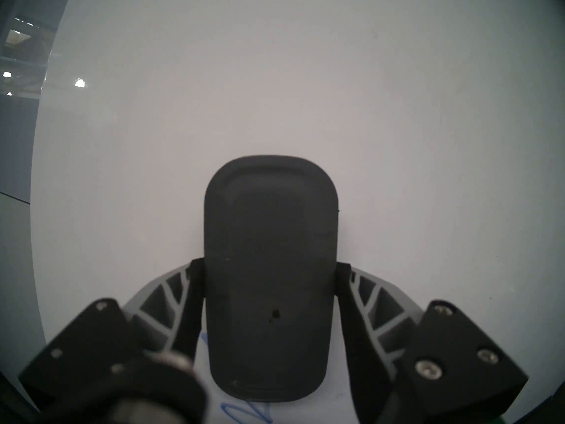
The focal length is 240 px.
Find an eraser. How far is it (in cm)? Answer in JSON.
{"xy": [269, 231], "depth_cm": 10.5}
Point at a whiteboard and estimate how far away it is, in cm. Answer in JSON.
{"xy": [267, 77], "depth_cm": 15.5}
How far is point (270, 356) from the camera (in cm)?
11.1
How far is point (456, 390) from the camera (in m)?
0.040
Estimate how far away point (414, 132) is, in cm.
15.4
